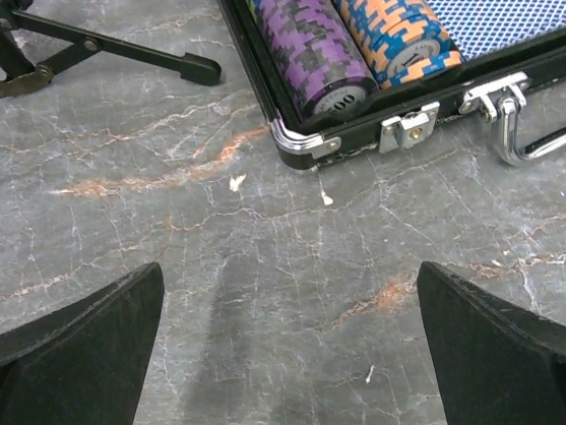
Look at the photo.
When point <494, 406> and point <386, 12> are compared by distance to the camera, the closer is point <494, 406>.
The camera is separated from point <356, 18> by 21.9 centimetres.
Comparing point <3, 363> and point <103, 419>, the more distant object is point <103, 419>.
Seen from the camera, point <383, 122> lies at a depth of 19.3 centimetres.
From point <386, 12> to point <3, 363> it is 20.3 centimetres.
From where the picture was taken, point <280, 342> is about 19.6 centimetres away.
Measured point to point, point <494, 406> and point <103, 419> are 8.8 centimetres apart.
